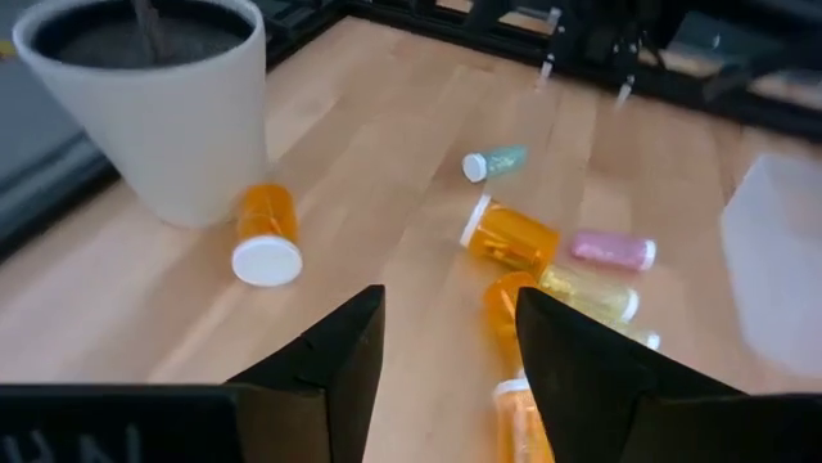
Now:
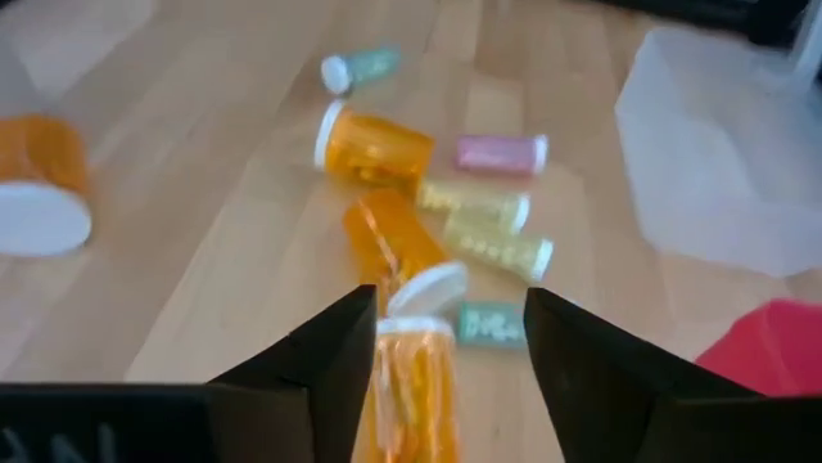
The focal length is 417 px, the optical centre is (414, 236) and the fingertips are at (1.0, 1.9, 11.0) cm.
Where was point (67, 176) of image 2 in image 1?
[289, 231]
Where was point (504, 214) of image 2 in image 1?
[615, 304]
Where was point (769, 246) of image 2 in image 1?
out of view
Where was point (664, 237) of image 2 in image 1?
[767, 344]
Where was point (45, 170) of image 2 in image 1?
[281, 226]
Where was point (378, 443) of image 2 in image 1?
out of view
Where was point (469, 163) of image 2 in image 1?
[583, 255]
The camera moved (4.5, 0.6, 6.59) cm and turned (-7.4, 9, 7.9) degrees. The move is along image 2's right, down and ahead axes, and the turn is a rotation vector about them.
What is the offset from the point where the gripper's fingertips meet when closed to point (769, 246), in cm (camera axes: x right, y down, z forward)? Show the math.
Same point in image 1: out of view, so can't triangulate
Estimated depth ≈ 26.0 cm
Right of the camera ≈ 22.5 cm
Down from the camera ≈ 0.6 cm
From the fingertips = (right, down, depth) - fingertips = (22.5, 0.6, 26.0) - (1.0, 1.9, 11.0) = (21.5, -1.3, 15.0) cm
Between the fingers? no
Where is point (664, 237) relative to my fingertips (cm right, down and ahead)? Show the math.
Same point in image 1: (767, 344)
Lens distortion: small
Corrected for the turn = (767, 344) rotated by (7.4, -9, -7.9) degrees = (669, 241)
Shift in x = 669 - 664 = 5 px, too small to triangulate
Estimated depth ≈ 27.8 cm
Right of the camera = (x - centre x) * depth / focal length = (664 - 414) * 27.8 / 417 = 16.7 cm
Down from the camera = (y - centre y) * depth / focal length = (237 - 236) * 27.8 / 417 = 0.1 cm
From the fingertips = (right, down, depth) - fingertips = (16.7, 0.1, 27.8) - (1.0, 1.9, 11.0) = (15.7, -1.8, 16.8) cm
Between the fingers? no
